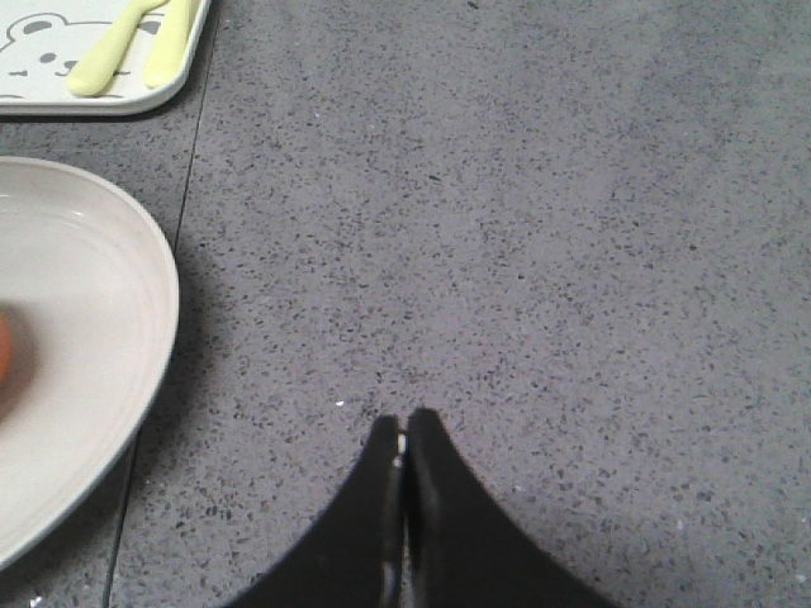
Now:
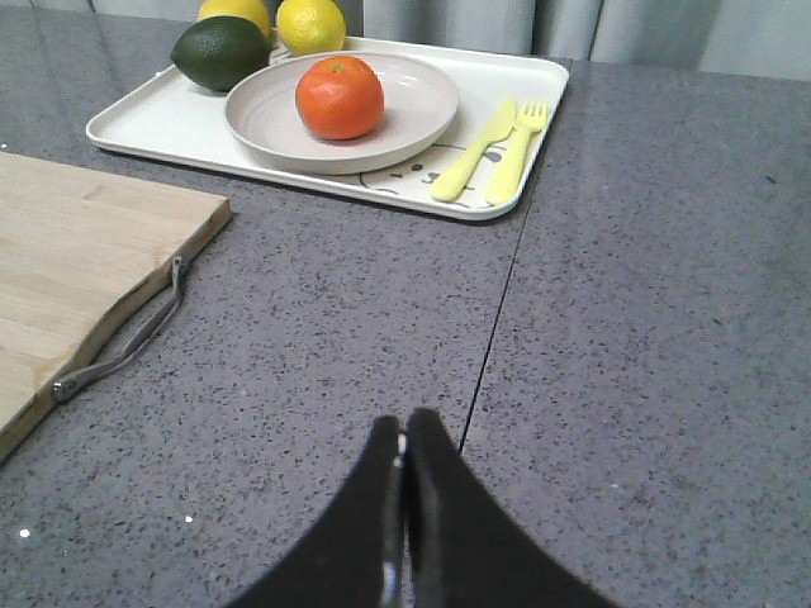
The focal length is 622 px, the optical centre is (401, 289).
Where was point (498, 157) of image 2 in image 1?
[157, 26]
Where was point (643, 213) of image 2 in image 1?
[342, 67]
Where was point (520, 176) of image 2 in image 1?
[185, 44]
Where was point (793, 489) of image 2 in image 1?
[529, 345]
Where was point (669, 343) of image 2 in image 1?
[385, 215]
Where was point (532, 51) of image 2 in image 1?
out of view
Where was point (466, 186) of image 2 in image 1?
[119, 71]
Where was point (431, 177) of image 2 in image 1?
[68, 68]
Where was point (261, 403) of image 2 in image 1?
out of view
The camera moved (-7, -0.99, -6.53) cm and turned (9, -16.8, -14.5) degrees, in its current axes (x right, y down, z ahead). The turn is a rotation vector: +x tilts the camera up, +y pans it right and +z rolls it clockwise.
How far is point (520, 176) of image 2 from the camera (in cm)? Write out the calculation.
In image 1: (185, 44)
Lens distortion: small
Without the rotation = (185, 44) rotated by (-9, 16.8, 14.5) degrees = (429, 139)
Disparity in x = 429 - 520 = -91 px
Pixels from centre = 429 - 401 = 28 px
Depth = (focal length * move right - pixels from centre * move ahead) / disparity = (622 * (-7) - 28 * (-6.53)) / (-91) = (-4354 - (-182.84)) / (-91) = -4171.16 / (-91) = 45.8 cm
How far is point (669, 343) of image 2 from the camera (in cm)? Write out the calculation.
In image 1: (385, 215)
Lens distortion: small
Without the rotation = (385, 215) rotated by (-9, 16.8, 14.5) degrees = (577, 334)
Disparity in x = 577 - 669 = -92 px
Pixels from centre = 577 - 401 = 176 px
Depth = (focal length * move right - pixels from centre * move ahead) / disparity = (622 * (-7) - 176 * (-6.53)) / (-92) = (-4354 - (-1149.28)) / (-92) = -3204.72 / (-92) = 34.8 cm
